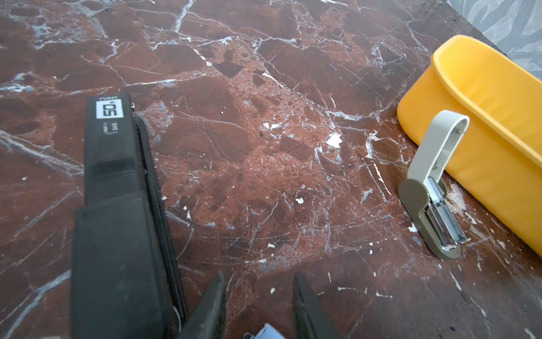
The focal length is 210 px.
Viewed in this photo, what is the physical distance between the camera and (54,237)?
117 millimetres

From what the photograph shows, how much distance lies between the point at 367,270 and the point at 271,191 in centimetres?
9.0

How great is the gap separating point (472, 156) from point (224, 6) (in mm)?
321

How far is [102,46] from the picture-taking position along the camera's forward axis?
188 millimetres

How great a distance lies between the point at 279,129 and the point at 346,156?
7.0 centimetres

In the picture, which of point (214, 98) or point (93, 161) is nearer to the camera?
point (93, 161)

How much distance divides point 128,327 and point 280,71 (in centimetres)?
24.2

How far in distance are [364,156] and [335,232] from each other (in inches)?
3.46

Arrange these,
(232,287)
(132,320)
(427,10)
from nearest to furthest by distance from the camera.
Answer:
1. (132,320)
2. (232,287)
3. (427,10)

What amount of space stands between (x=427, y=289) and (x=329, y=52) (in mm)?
269

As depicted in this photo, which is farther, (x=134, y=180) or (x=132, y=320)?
(x=134, y=180)

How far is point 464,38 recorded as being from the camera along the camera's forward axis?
0.872 ft

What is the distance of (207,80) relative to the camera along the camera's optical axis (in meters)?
0.206

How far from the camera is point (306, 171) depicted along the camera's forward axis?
19.1cm

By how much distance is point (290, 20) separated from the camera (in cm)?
30.5

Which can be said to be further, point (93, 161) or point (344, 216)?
point (344, 216)

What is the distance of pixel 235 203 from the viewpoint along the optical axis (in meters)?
0.158

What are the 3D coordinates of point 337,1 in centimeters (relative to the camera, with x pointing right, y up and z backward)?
(11.8, 28.1, -38.2)

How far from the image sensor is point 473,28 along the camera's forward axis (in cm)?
52.9

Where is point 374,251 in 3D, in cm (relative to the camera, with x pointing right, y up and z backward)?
(8.1, -6.0, -17.5)

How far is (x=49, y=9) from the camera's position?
19.0 cm

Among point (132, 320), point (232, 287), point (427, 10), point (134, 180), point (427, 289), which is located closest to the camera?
point (132, 320)

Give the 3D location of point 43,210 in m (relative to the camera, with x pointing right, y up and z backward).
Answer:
(-0.136, -0.023, -0.120)
